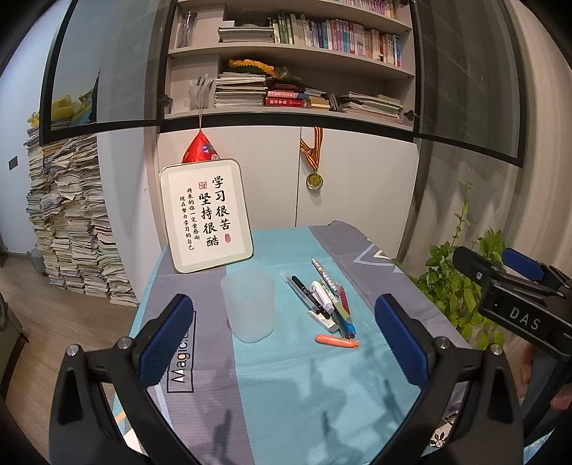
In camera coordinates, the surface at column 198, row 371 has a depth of 24.6 cm.
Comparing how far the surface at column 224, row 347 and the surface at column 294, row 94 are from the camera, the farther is the surface at column 294, row 94.
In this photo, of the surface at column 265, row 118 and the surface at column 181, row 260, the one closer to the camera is the surface at column 181, row 260.
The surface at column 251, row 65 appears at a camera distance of 65.0 cm.
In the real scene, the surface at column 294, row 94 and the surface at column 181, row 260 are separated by 64.2 cm, point to point.
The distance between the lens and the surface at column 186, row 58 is 57.6 cm.
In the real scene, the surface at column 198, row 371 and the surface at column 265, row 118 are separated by 74.6 cm, point to point.
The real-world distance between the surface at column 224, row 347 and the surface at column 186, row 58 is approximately 94.4 cm.
